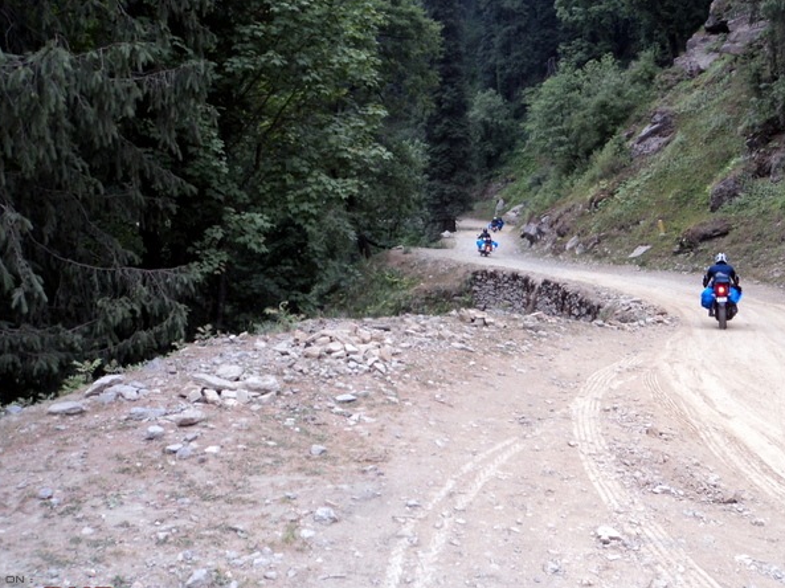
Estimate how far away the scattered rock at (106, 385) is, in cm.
550.4
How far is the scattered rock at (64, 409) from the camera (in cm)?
508.6
